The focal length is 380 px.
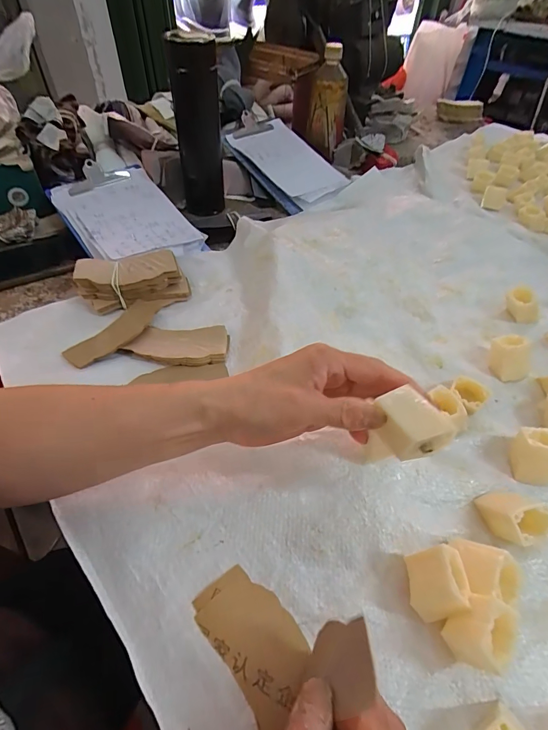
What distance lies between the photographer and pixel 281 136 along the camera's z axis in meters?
0.74

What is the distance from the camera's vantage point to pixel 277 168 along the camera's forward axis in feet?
2.22

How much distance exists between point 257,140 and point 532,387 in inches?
24.30

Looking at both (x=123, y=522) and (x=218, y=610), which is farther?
(x=123, y=522)

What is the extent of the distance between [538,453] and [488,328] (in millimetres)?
204

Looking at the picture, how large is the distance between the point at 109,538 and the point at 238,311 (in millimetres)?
273

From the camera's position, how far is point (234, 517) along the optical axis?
0.952ft

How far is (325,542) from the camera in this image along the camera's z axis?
0.29 metres

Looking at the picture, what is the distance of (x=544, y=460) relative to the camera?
0.33m

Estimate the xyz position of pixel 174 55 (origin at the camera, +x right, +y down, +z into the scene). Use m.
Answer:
(-0.140, -0.435, 0.539)

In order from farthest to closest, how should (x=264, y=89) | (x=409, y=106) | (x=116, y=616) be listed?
(x=409, y=106) → (x=264, y=89) → (x=116, y=616)

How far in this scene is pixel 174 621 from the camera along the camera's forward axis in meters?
0.26

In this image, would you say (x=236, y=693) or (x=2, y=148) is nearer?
(x=236, y=693)

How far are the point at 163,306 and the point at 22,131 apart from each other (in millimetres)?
344

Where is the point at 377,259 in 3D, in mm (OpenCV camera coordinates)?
(142, -144, 525)

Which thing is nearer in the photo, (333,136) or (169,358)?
(169,358)

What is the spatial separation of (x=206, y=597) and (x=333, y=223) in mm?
487

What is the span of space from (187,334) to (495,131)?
3.456 ft

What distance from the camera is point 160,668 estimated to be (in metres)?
0.25

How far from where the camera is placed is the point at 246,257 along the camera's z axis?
51.8 centimetres

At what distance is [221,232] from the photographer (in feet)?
1.90

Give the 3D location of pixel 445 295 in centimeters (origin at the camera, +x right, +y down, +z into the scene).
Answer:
(23.2, -9.4, 51.8)

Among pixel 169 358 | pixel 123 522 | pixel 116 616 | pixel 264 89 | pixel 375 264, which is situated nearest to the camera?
pixel 116 616
